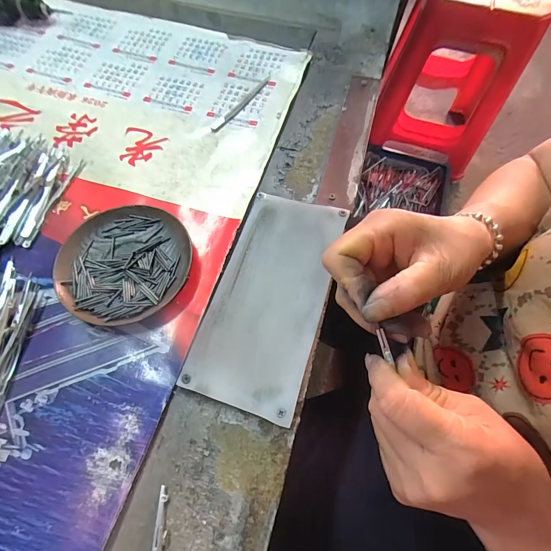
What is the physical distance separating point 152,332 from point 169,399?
5.8 centimetres

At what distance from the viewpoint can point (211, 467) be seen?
24.4 cm

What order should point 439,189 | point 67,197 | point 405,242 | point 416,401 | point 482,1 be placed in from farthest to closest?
1. point 439,189
2. point 482,1
3. point 67,197
4. point 405,242
5. point 416,401

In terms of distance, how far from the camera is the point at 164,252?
308 millimetres

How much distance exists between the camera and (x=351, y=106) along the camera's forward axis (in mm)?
392

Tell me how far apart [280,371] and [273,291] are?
6.7 centimetres

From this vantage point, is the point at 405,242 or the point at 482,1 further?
the point at 482,1

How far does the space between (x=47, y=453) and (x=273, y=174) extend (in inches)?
12.29

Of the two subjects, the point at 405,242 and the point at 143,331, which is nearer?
the point at 405,242

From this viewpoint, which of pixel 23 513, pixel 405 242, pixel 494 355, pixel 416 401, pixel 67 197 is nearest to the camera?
pixel 416 401

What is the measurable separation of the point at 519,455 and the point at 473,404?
3.1 cm

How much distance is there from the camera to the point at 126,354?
0.276 m

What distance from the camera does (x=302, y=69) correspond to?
0.420 metres

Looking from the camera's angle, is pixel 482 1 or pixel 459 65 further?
pixel 459 65

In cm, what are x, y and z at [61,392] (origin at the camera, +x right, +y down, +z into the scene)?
(-17.0, 9.3, 26.4)

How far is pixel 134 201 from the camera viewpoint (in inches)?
13.54

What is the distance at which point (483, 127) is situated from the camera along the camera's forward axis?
0.947 meters

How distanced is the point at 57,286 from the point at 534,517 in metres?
0.366

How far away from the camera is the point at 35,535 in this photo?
22.6 centimetres

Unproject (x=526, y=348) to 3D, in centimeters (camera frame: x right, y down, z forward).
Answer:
(18.1, 5.3, 24.0)

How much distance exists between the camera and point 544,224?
282mm

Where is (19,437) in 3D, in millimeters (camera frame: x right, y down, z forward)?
(-194, 123, 251)

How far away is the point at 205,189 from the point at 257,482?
0.269m
